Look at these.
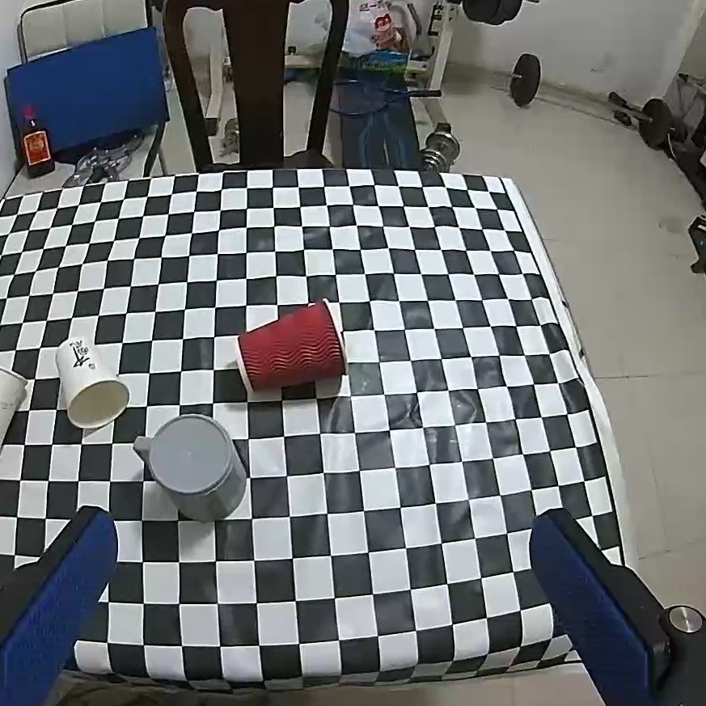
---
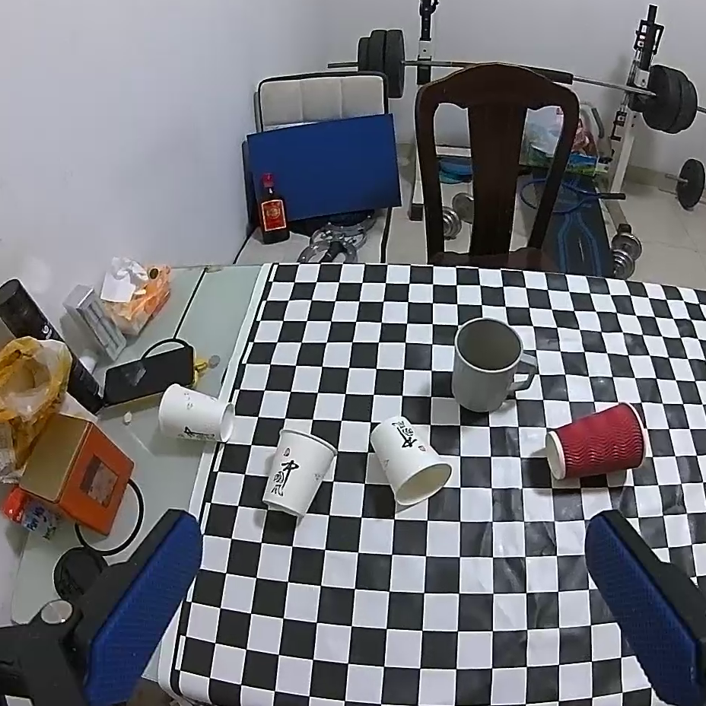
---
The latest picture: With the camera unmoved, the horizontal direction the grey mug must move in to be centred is left.
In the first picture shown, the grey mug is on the left.
